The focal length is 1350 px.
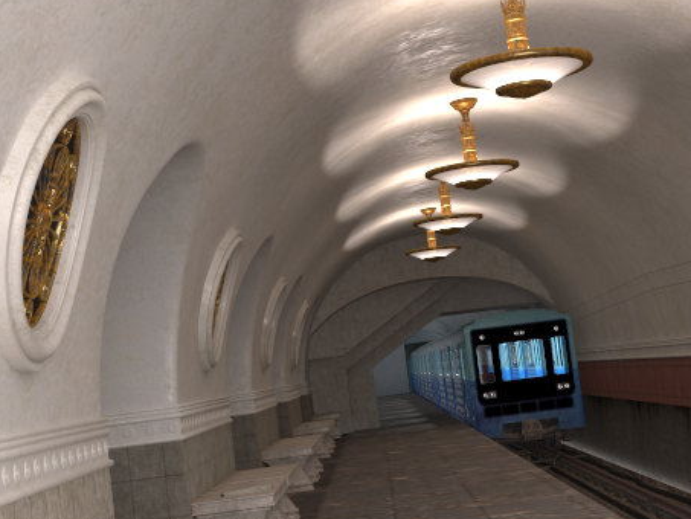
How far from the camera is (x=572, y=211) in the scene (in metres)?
20.0

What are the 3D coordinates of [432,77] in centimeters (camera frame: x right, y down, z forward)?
(82, -172, 1272)

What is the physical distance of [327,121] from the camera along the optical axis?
40.2ft

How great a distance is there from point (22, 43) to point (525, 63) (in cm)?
485

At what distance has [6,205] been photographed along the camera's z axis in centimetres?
505

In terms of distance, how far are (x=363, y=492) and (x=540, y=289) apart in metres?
14.4

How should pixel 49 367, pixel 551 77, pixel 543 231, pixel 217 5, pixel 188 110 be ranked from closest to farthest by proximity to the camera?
pixel 49 367
pixel 217 5
pixel 188 110
pixel 551 77
pixel 543 231

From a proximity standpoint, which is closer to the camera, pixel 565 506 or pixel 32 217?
pixel 32 217

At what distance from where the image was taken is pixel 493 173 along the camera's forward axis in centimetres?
1400

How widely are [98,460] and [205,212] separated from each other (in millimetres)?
3259

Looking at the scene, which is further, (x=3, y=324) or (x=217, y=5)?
(x=217, y=5)

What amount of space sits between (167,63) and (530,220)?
1666 cm

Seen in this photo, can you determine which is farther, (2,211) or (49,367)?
(49,367)

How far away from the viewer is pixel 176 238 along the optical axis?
31.7 feet

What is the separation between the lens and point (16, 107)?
5.01 metres

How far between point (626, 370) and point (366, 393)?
31.5 feet

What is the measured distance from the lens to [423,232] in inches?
1111

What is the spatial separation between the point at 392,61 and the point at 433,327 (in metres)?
53.7

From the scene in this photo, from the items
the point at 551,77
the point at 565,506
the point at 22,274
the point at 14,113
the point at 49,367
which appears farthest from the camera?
the point at 565,506

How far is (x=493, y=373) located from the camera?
26295 millimetres

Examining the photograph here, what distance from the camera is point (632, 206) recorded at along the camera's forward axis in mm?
17114

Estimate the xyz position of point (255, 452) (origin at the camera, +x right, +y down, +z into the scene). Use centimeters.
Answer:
(-104, 224, 1584)

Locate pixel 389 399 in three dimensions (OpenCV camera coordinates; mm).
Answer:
(1897, 5919, 57446)
